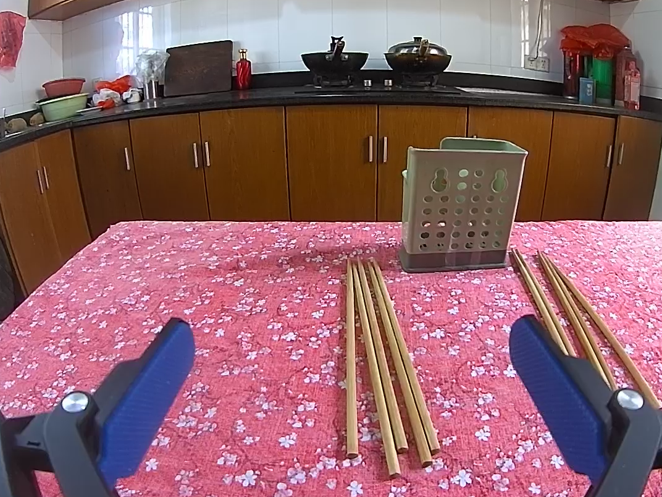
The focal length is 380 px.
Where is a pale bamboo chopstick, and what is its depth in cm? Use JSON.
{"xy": [364, 321], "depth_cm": 32.2}
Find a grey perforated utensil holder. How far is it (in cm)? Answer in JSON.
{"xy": [460, 188], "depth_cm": 38.0}
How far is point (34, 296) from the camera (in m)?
0.317
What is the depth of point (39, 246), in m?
1.242
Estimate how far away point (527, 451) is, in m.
0.189
